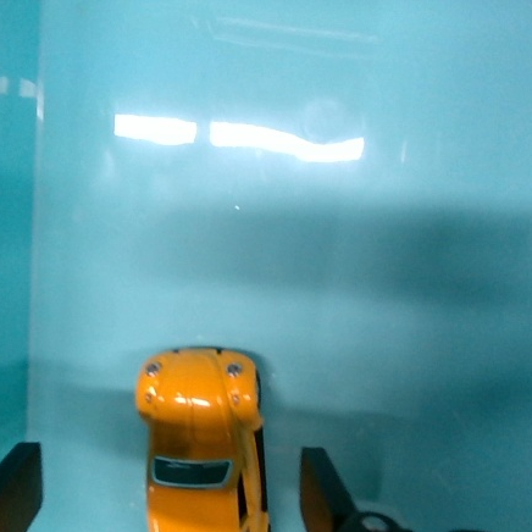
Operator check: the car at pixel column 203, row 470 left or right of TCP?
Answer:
Right
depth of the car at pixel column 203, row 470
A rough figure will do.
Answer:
7 inches
